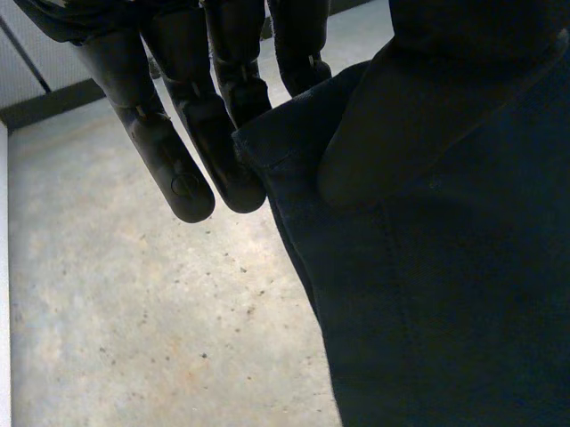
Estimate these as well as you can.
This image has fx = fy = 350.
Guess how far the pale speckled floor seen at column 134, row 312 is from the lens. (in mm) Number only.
646
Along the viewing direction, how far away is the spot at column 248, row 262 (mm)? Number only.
687
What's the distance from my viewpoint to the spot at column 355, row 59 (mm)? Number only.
1189
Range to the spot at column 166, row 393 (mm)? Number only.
544
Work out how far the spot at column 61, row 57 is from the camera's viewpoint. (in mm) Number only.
1148
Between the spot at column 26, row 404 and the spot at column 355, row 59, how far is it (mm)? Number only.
1240
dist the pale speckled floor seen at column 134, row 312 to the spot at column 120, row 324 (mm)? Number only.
30
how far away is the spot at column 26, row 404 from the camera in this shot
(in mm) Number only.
559
